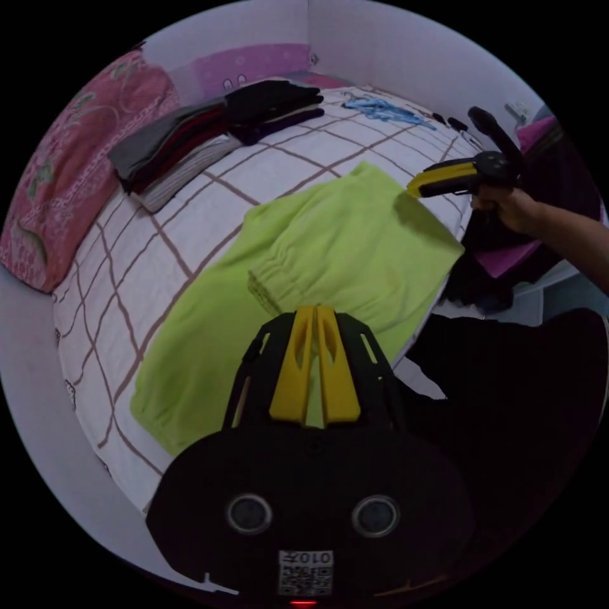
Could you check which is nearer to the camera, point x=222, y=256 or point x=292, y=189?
Point x=222, y=256.
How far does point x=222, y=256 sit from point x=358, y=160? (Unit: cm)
42.6 centimetres.
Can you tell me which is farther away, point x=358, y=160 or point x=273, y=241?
Point x=358, y=160.
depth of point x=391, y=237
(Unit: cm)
28.3 centimetres.
